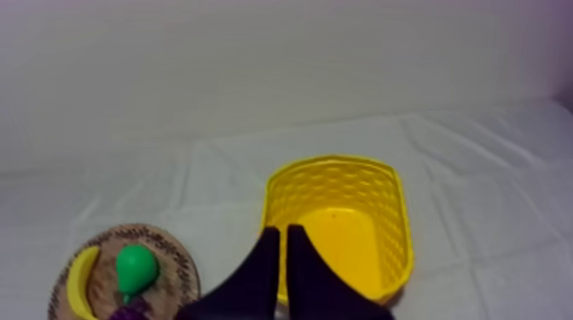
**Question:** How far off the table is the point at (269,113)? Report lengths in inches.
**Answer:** 1.3in

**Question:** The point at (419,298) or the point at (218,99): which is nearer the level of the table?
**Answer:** the point at (419,298)

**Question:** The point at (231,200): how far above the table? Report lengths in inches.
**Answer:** 0.0in

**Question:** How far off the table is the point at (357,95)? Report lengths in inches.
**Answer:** 1.9in

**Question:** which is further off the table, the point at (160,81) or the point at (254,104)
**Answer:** the point at (160,81)

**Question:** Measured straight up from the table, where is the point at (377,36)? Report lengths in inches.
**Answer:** 6.7in

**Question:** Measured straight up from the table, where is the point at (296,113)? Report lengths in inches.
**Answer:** 1.0in

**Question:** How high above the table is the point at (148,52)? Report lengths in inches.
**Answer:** 8.4in

